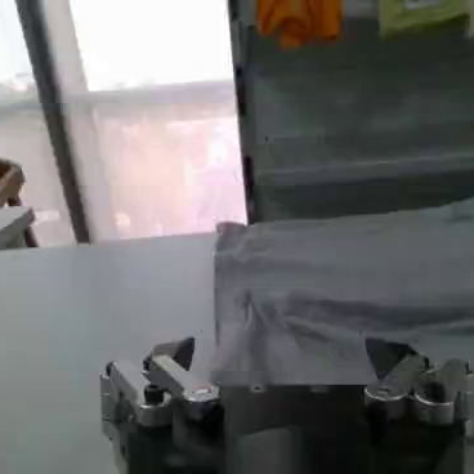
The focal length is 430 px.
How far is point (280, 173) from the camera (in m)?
1.03
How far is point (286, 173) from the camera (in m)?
1.03
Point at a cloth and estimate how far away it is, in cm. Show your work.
Position in the image: (303, 19)
Edges: (258, 23), (340, 23)
Size in the image = 340 - 258 = 82 px
True size ≈ 17.7 cm
Depth = focal length · true size / size in the image = 430 · 17.7 / 82 = 92.8 cm
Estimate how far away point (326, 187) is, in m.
1.40
